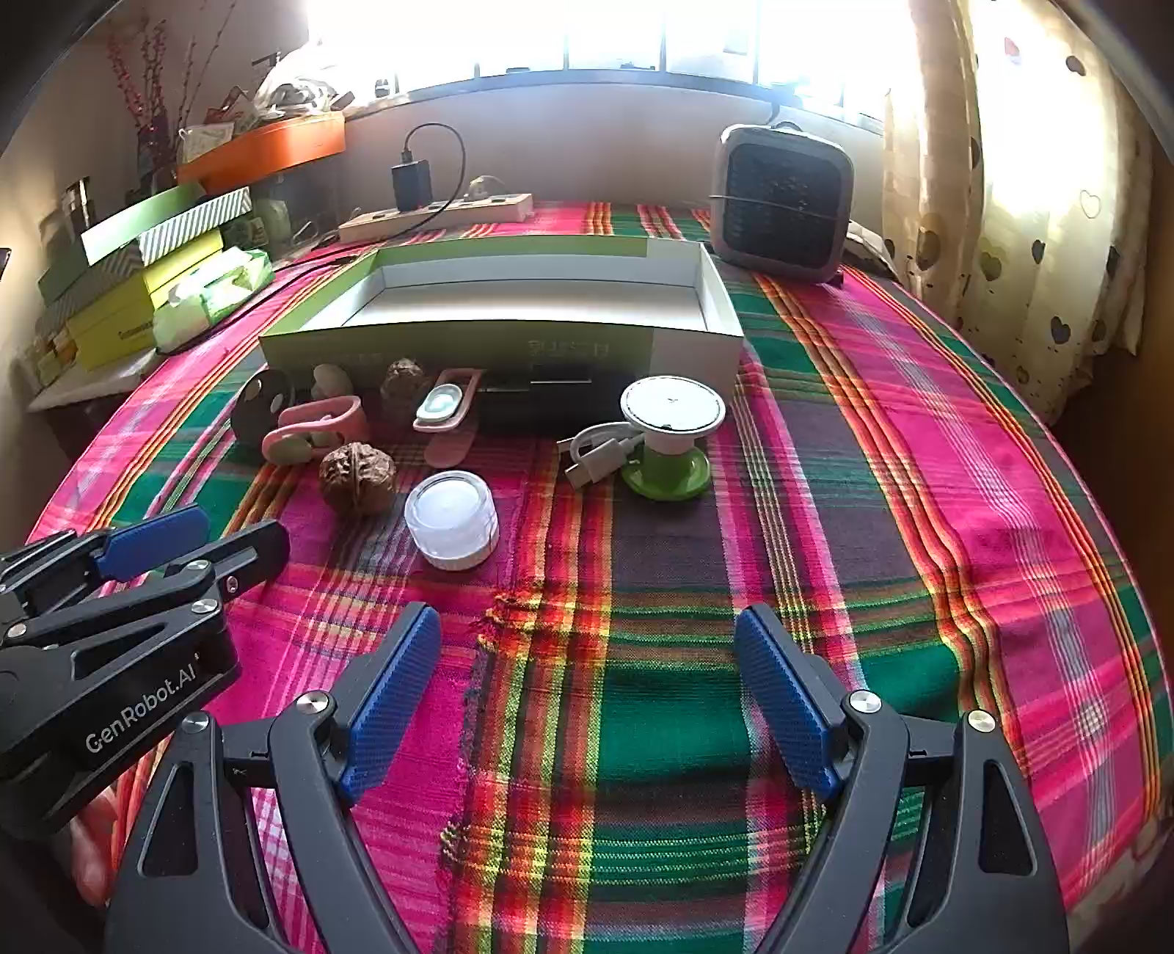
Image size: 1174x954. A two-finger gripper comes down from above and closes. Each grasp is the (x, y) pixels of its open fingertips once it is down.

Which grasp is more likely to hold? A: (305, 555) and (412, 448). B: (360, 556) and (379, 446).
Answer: B

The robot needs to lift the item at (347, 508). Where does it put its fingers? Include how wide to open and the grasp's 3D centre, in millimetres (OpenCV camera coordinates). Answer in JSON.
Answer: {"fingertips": [[341, 556], [387, 446]], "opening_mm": 53, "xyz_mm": [-78, 2, 148]}

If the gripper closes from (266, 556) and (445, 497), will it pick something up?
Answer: No

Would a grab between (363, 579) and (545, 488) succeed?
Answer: Yes

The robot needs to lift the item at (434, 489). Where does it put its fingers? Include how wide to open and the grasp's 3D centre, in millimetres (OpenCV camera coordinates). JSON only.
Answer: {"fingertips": [[384, 556], [527, 507]], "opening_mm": 49, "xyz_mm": [-40, 13, 138]}

